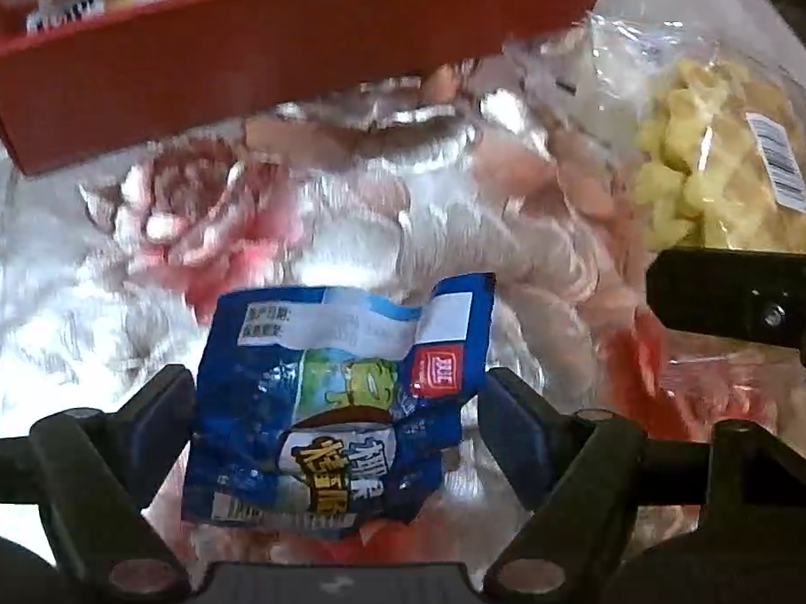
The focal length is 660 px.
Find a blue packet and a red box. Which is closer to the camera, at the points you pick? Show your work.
Blue packet: pixel (332, 396), depth: about 13.2 cm
Red box: pixel (125, 75), depth: about 22.4 cm
Compare the depths: 13.2 < 22.4
Closer: blue packet
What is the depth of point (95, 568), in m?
0.06
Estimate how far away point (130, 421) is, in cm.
10.8
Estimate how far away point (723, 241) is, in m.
0.13
